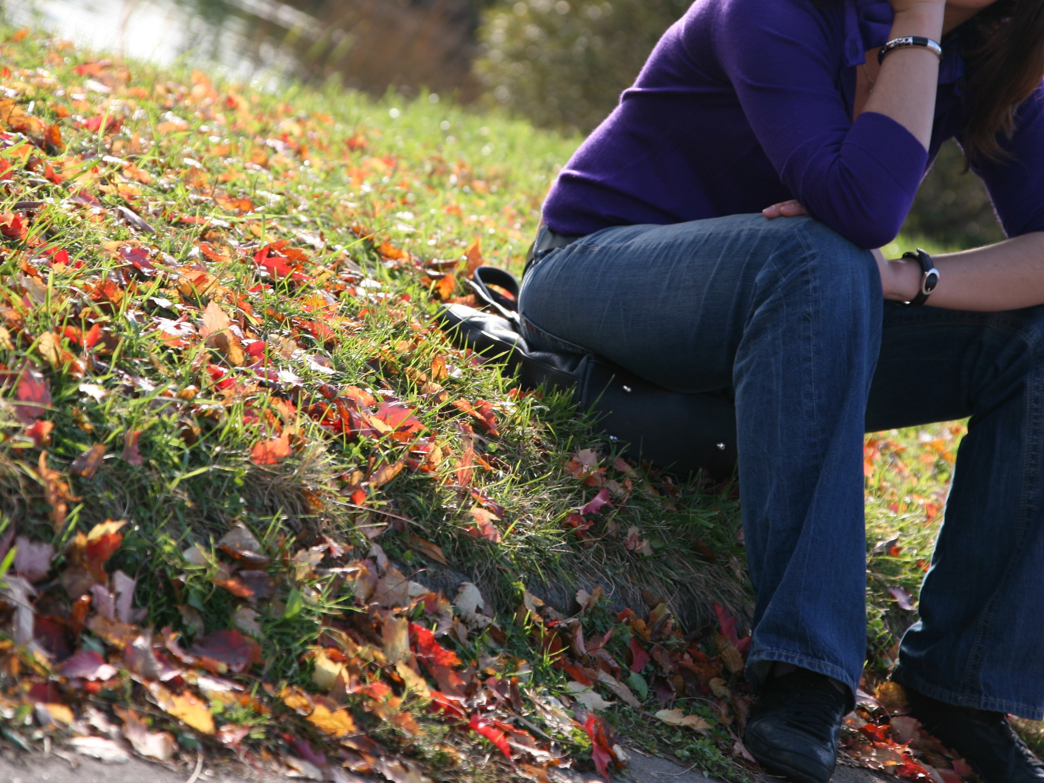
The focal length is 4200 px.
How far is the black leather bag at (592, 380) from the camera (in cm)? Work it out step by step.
Opposite edges: (447, 305), (734, 470)
Physical span ≈ 36.5 cm
Apparent span = √((734 − 447)² + (470 − 305)²) = 331 px
Depth = focal length × physical span / apparent span = 4200 × 36.5 / 331 = 463.1 cm
